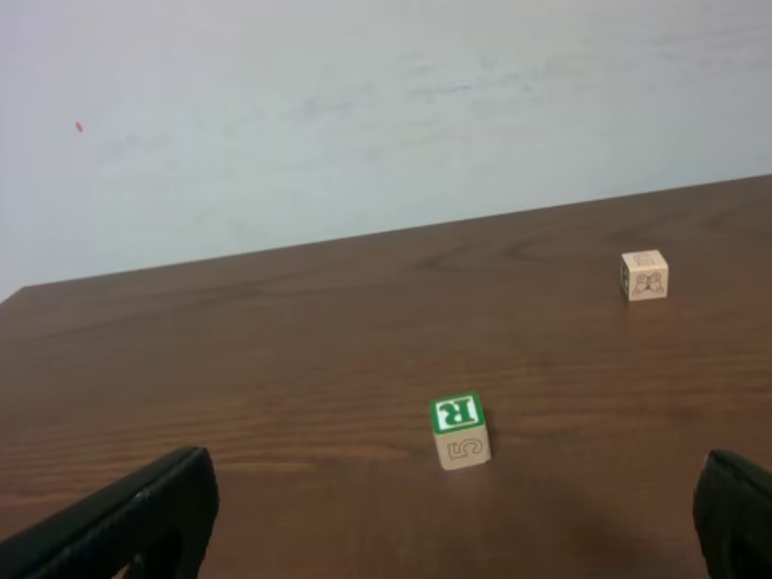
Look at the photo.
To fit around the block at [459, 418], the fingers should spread 0.03 metres.
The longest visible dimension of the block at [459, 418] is 0.04 metres.
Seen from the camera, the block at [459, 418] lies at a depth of 0.30 metres.
